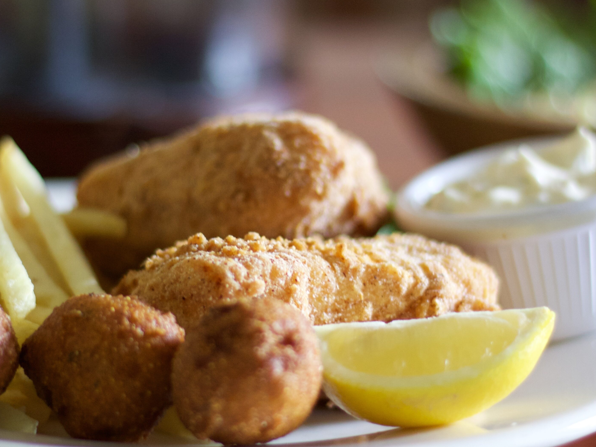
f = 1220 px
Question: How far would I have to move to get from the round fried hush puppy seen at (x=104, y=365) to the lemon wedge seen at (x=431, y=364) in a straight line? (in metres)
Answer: About 0.090 metres apart.

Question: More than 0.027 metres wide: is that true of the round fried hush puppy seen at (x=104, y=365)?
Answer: yes

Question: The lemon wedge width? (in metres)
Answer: It measures about 0.029 metres.

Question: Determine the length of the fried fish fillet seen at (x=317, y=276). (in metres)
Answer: About 0.116 metres, I think.

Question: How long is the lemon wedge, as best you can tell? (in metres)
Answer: Maybe 0.062 metres.

